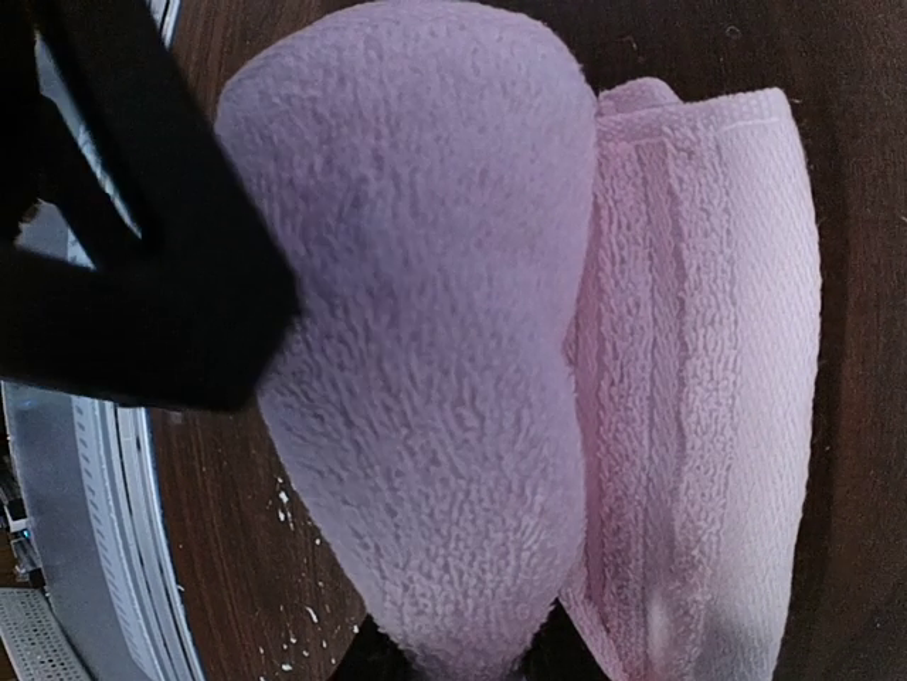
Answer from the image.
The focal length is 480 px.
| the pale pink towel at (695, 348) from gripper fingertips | 6.7 centimetres |
